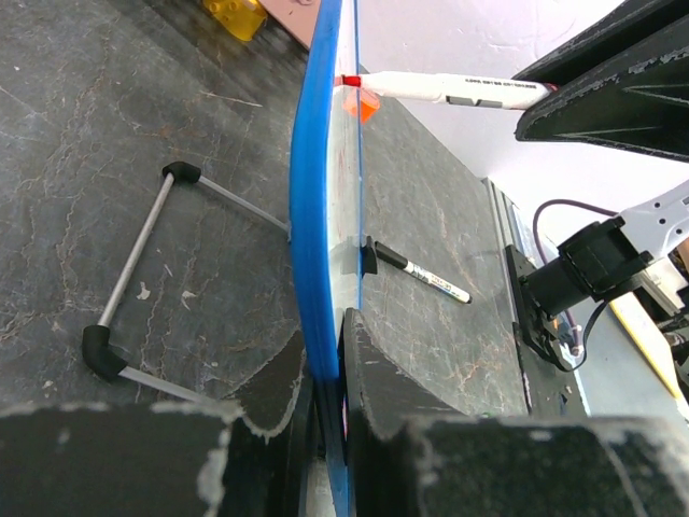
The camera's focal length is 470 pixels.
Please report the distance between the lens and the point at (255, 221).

33.1 centimeters

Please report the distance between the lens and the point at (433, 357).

39.1 centimeters

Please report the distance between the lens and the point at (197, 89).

37.6 centimeters

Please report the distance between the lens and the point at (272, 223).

34.3 centimeters

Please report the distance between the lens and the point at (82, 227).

23.4 centimeters

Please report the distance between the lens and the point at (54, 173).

24.1 centimeters

